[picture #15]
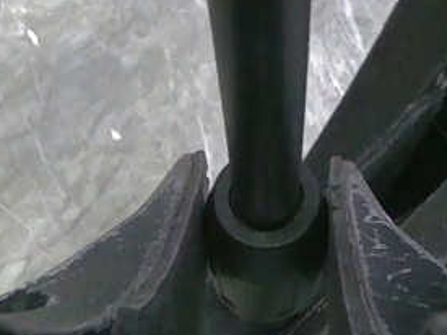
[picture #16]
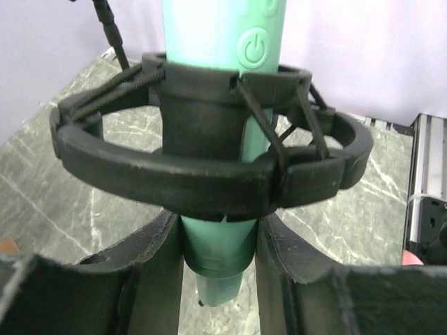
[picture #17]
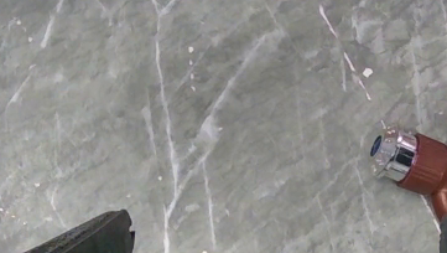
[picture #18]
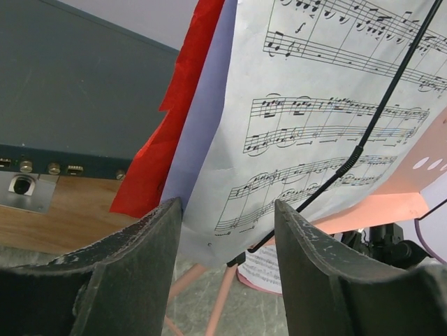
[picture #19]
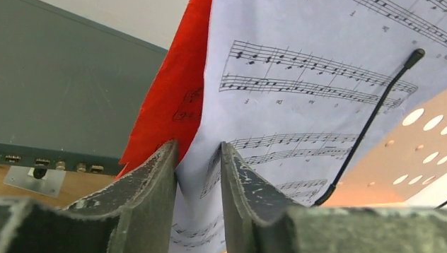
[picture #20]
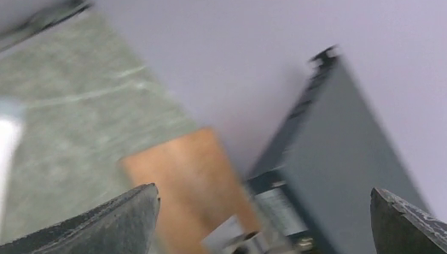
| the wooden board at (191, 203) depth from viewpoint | 620 mm. |
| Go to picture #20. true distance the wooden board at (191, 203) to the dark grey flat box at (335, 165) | 312 mm. |
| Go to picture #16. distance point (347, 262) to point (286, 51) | 398 mm. |
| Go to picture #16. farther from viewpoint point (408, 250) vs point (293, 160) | Point (408, 250). |
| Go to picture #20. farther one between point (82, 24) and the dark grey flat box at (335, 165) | Point (82, 24). |
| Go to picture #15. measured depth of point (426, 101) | 167 mm. |
